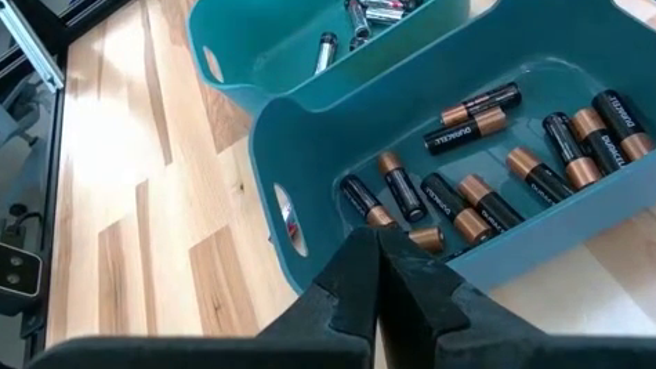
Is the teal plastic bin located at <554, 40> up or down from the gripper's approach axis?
up
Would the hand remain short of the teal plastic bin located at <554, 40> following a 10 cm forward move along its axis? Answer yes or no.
Yes
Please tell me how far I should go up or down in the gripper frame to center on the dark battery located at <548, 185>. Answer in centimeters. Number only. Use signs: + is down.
3.3
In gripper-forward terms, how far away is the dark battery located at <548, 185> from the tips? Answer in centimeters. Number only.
11.8
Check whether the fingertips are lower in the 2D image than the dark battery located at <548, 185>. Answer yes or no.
Yes
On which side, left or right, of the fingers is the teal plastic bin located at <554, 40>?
right
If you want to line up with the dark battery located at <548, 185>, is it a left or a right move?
right
